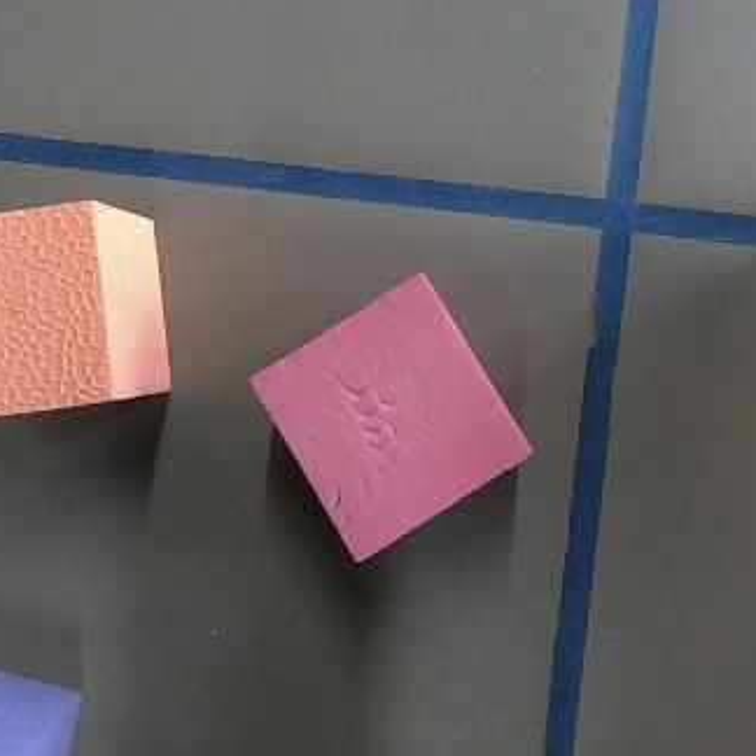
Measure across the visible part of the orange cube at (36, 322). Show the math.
Physical span ≈ 6.0 cm
Edge pixels: (22, 211), (48, 410)
Span in pixels = √((48 − 22)² + (410 − 211)²) = 201 px
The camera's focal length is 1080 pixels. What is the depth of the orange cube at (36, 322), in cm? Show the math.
Depth = focal length × physical span ÷ span in pixels = 1080 × 6.0 ÷ 201 = 32.2 cm
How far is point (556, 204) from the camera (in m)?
0.367
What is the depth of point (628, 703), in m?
0.355
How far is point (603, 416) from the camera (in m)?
0.361
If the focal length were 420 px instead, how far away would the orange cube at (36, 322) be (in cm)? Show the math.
Depth = focal length × physical span ÷ span in pixels = 420 × 6.0 ÷ 201 = 12.5 cm
